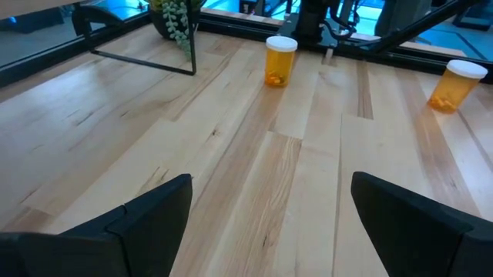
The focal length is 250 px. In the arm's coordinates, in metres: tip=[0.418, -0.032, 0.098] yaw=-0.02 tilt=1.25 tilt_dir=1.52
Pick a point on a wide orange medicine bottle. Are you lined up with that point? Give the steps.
Wide orange medicine bottle: pixel (281, 45)
Spot straight below the gripper: below the picture
Error right in the picture ≈ 0.037 m
Error up in the picture ≈ 0.289 m
Picture right, in the arm's axes = (cos(yaw), sin(yaw)) = (cos(-0.02), sin(-0.02)) = (1.000, -0.020)
Picture up, in the arm's axes = (-sin(yaw), cos(yaw)) = (0.020, 1.000)
Move = error right × picture right + error up × picture up = 0.037 × (1.000, -0.020) + 0.289 × (0.020, 1.000) = (0.043, 0.288) m
Goal = tip + move = (0.418, -0.032) + (0.043, 0.288) = (0.461, 0.256) m
Distance to move = √(0.043² + 0.288²) = 0.291 m
Lined up (within 0.02 m)? 0.291 ≥ 0.02, so no
